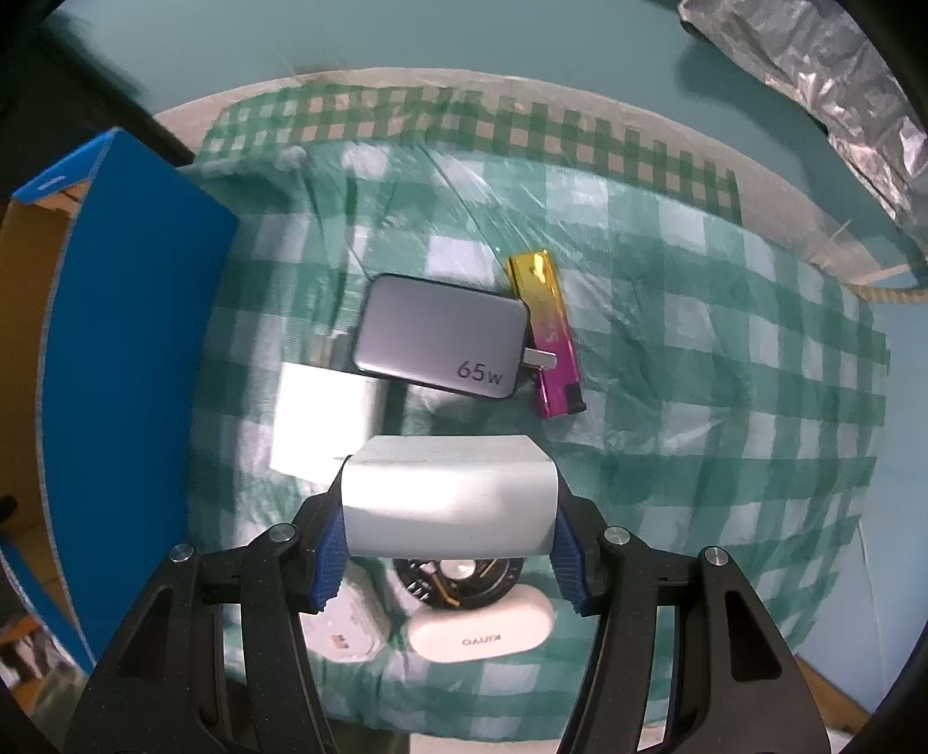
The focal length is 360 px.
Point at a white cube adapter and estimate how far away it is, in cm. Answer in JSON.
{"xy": [322, 427], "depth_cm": 14.8}
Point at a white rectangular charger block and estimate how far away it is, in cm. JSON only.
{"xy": [447, 502], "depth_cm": 9.3}
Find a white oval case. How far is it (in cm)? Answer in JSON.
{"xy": [482, 635], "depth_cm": 14.1}
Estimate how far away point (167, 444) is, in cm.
15.4
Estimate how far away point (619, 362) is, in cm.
16.9
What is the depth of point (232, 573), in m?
0.064
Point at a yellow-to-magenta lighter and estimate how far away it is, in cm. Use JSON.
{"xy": [548, 334], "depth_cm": 16.2}
